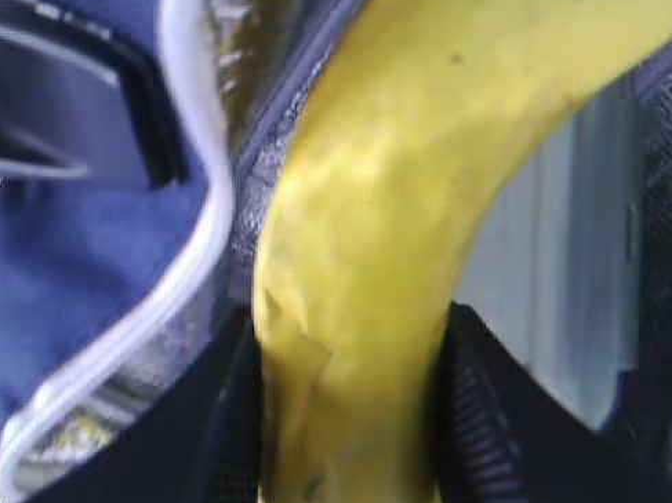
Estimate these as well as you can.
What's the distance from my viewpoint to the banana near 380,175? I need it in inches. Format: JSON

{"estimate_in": 3.6}

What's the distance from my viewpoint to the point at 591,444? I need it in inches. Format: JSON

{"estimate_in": 3.0}

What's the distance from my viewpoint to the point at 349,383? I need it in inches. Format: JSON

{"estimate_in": 3.8}

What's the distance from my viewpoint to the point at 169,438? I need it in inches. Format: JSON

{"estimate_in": 3.1}

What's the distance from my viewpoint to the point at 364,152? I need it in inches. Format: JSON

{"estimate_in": 3.6}

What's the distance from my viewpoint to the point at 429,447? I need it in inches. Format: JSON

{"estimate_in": 4.2}

